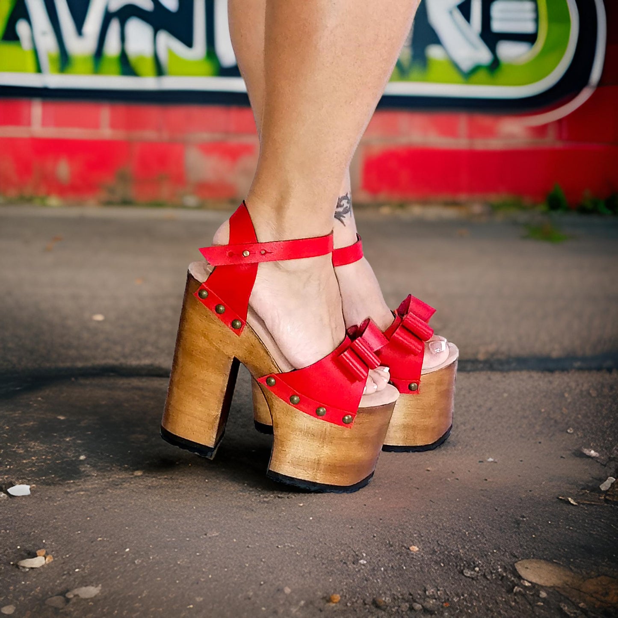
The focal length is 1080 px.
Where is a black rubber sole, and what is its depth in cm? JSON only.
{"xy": [318, 486], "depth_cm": 95.2}
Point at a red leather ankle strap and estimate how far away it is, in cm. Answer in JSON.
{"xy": [245, 266], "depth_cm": 95.6}
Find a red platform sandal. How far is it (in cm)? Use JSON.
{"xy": [287, 393], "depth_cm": 94.8}
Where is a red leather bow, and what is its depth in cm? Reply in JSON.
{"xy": [362, 350], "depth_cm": 95.5}
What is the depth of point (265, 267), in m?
0.958
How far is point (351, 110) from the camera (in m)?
0.939
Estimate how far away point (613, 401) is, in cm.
121.9
